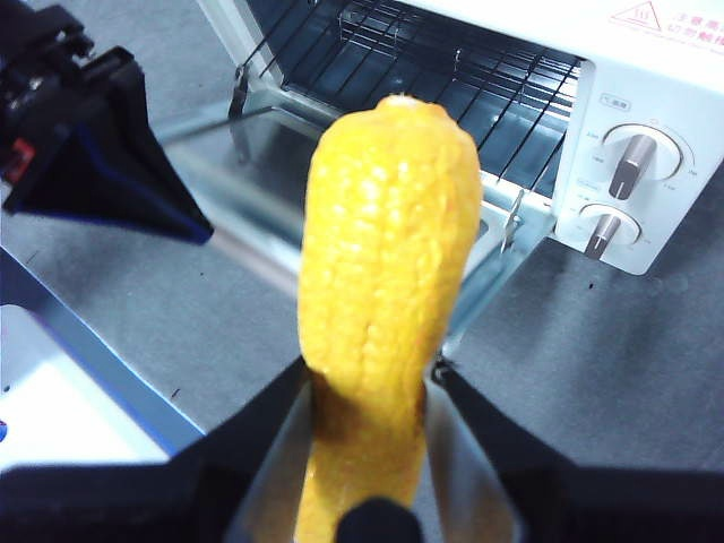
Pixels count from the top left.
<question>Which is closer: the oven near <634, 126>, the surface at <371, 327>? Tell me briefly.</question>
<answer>The surface at <371, 327> is nearer.</answer>
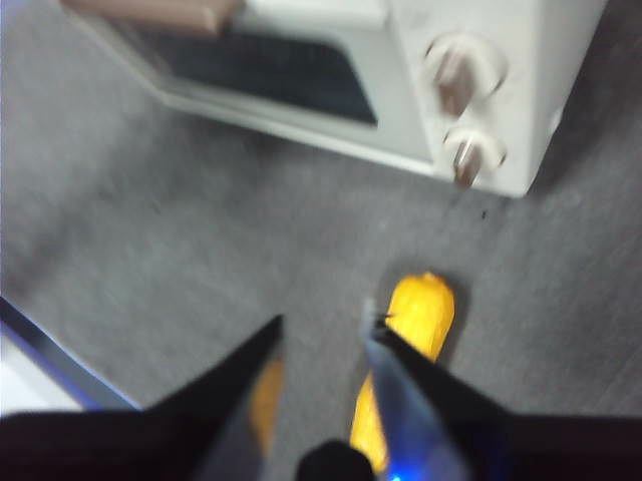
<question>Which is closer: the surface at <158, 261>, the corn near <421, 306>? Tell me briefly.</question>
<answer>The corn near <421, 306> is nearer.</answer>
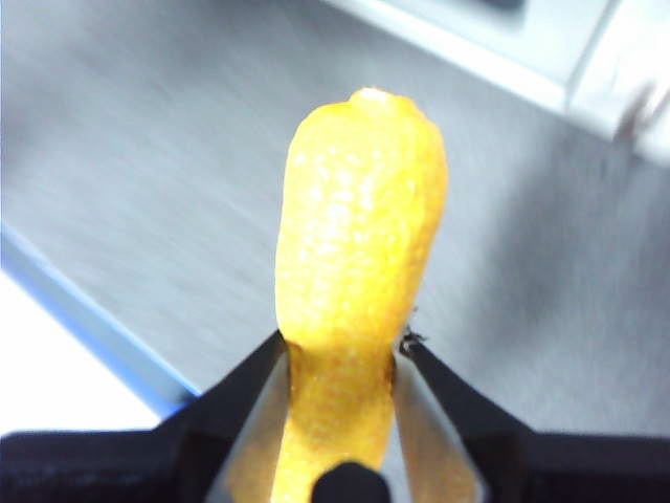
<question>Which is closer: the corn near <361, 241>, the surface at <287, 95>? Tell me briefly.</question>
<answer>The corn near <361, 241> is nearer.</answer>
